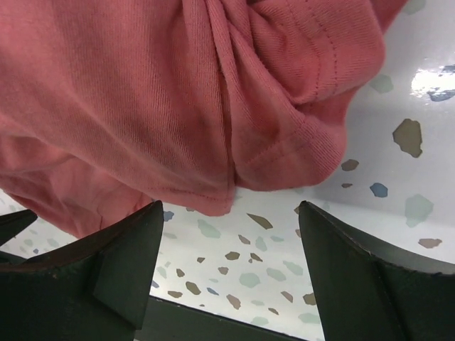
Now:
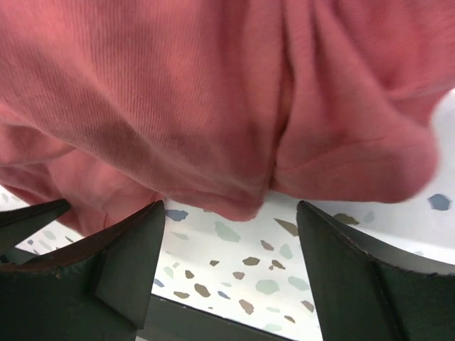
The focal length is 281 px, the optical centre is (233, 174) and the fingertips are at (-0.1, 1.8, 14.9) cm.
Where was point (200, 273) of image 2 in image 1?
[190, 270]
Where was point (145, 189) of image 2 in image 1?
[132, 190]
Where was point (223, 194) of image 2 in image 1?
[197, 191]
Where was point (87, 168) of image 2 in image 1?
[83, 175]
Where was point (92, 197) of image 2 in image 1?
[88, 201]
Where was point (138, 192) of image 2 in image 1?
[128, 195]
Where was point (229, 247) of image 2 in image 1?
[212, 243]
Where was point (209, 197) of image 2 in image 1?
[185, 195]
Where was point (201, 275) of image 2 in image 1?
[191, 273]
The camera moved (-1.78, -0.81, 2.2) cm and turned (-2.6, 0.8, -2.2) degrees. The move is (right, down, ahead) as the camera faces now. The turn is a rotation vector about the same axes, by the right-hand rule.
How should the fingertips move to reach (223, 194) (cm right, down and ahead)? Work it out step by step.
In image 1: (197, 191)
Lens distortion: small
Corrected for the turn = (197, 191) rotated by (2.6, -0.8, 2.2) degrees = (193, 177)
Shift in x = 193 - 223 = -30 px
Pixels from centre = 193 - 233 = -40 px
Depth = (focal length * move right - pixels from centre * move ahead) / shift = (281 * (-1.78) - (-40) * 2.2) / (-30) = (-500.18 - (-88)) / (-30) = -412.18 / (-30) = 13.7 cm
Right of the camera = (x - centre x) * depth / focal length = (223 - 233) * 13.7 / 281 = -0.5 cm
Down from the camera = (y - centre y) * depth / focal length = (194 - 174) * 13.7 / 281 = 1.0 cm
From the fingertips = (right, down, depth) - fingertips = (-0.5, 1.0, 13.7) - (-0.1, 1.8, 14.9) = (-0.4, -0.8, -1.2) cm
Is that point where the fingertips would close? maybe
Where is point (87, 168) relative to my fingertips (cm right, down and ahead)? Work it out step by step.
In image 1: (83, 175)
Lens distortion: small, but the parallax is too slight for a reliable depth
Depth by eye: about 15.8 cm
Right of the camera = (x - centre x) * depth / focal length = (87 - 233) * 15.8 / 281 = -8.2 cm
Down from the camera = (y - centre y) * depth / focal length = (168 - 174) * 15.8 / 281 = -0.3 cm
From the fingertips = (right, down, depth) - fingertips = (-8.2, -0.3, 15.8) - (-0.1, 1.8, 14.9) = (-8.1, -2.1, 0.9) cm
Is that point where the fingertips would close? no
